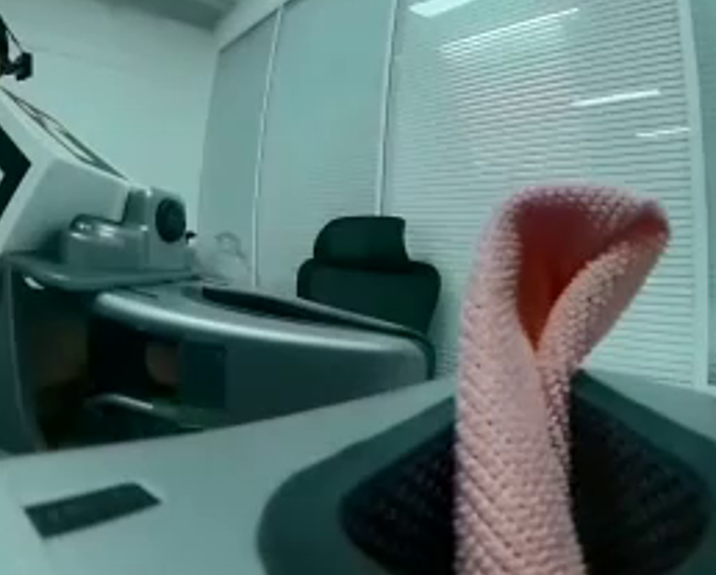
### Find the depth of the surface at (x=317, y=137). Report lengths in feet.
Approx. 6.0 ft.

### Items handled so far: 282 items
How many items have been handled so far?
282 items

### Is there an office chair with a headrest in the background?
Yes, a dark one.

### Could you check if the cloth at (x=525, y=459) is closer to the camera than 0.14 ft? True or false?
False.

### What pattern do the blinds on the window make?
Thin horizontal stripes

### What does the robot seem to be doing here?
It seems to be handling a piece of pink fabric.

